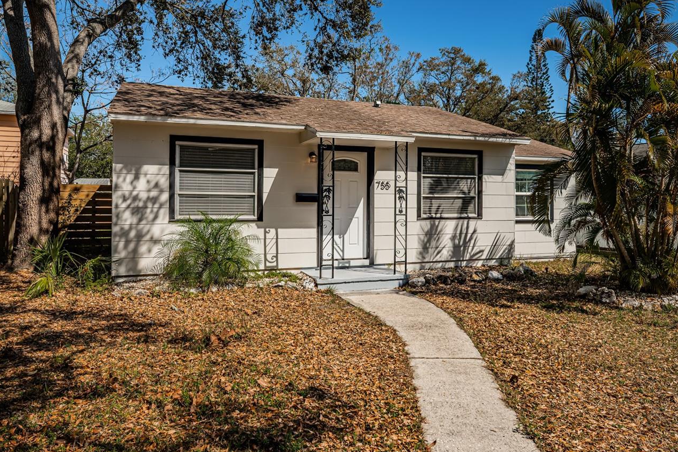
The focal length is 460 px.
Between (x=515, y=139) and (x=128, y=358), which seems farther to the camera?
(x=515, y=139)

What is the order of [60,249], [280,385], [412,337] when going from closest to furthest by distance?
[280,385], [412,337], [60,249]

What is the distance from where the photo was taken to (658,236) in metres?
7.55

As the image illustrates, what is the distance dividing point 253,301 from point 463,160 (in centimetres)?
586

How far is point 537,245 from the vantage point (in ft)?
41.0

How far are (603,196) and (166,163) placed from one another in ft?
25.1

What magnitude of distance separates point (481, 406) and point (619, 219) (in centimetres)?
508

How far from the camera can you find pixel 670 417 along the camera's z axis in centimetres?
386

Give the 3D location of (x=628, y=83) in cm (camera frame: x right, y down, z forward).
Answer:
(466, -229, 705)

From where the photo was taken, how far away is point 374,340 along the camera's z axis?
5.68m

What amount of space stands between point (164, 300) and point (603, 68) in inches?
314

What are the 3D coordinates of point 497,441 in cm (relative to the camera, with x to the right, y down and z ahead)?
(120, 163, 347)

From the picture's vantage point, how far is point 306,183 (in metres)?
9.24

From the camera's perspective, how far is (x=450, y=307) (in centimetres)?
743

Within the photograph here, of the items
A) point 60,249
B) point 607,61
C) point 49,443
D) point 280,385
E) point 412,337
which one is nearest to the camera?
point 49,443

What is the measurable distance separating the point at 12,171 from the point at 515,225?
1660cm

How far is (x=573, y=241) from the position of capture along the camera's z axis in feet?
31.4

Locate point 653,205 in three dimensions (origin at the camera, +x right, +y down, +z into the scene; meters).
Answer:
(5.43, -0.35, 7.61)

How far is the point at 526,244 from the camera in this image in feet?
40.5

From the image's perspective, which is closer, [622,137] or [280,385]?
[280,385]

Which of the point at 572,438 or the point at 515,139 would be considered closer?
the point at 572,438

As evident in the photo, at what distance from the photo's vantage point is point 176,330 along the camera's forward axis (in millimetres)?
5801

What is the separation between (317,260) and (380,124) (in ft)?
10.5
